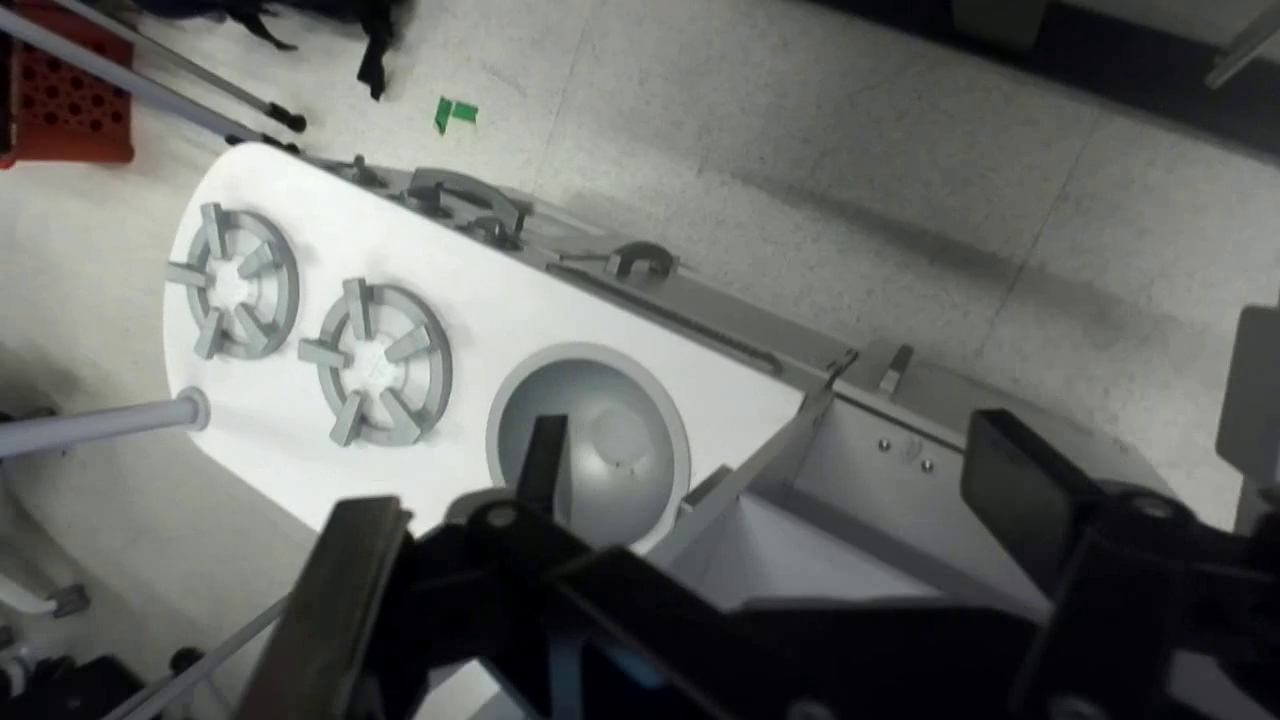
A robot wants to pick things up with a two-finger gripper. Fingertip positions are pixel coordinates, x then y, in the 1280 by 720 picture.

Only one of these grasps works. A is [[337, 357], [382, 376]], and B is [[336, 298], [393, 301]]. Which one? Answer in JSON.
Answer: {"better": "B", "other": "misses"}

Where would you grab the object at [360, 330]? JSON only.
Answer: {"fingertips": [[338, 307], [393, 303]]}

